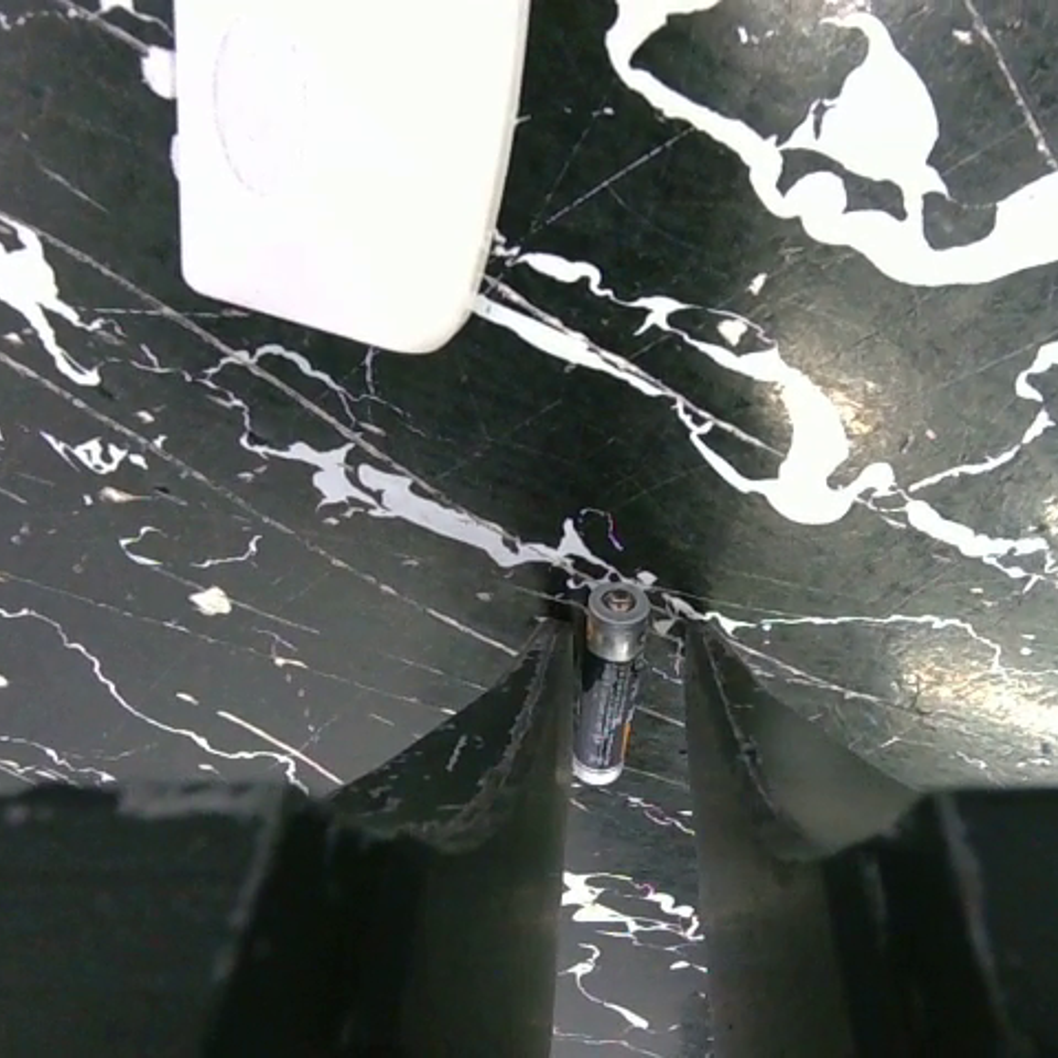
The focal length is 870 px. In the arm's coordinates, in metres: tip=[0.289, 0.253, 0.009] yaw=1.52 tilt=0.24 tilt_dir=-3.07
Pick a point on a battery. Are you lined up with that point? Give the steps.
Battery: pixel (618, 607)
Spot straight below the gripper: (633, 650)
Offset right in the image ≈ -0.003 m
Offset up in the image ≈ 0.010 m
Image right, in the arm's axes = (cos(yaw), sin(yaw)) = (cos(1.52), sin(1.52)) = (0.051, 0.999)
Image up, in the arm's axes = (-sin(yaw), cos(yaw)) = (-0.999, 0.051)
Move = offset right × image right + offset up × image up = -0.003 × (0.051, 0.999) + 0.010 × (-0.999, 0.051) = (-0.010, -0.002) m
Goal = tip + move = (0.289, 0.253) + (-0.010, -0.002) = (0.279, 0.251) m
Length of the move = √((-0.010)² + (-0.002)²) = 0.010 m
Lined up (within 0.02 m)? 0.010 < 0.02, so yes
